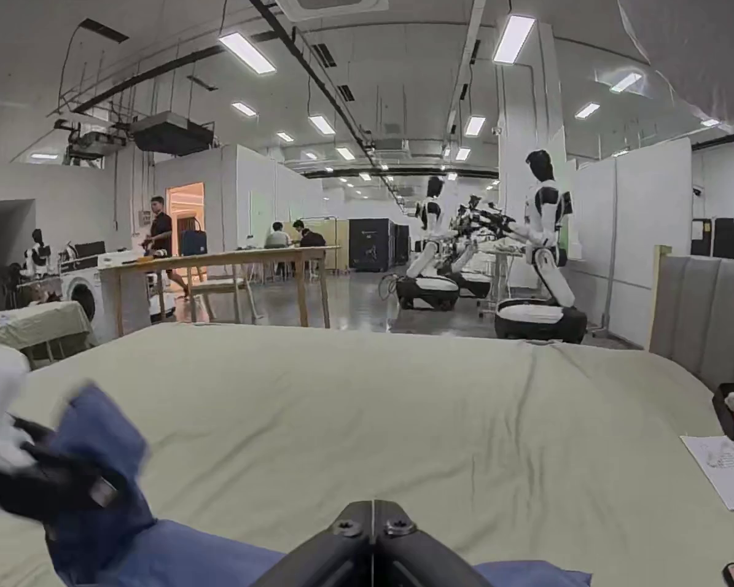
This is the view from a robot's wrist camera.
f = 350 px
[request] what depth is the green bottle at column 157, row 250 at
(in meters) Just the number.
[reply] no green bottle visible
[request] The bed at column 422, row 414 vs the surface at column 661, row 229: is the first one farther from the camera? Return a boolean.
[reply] false
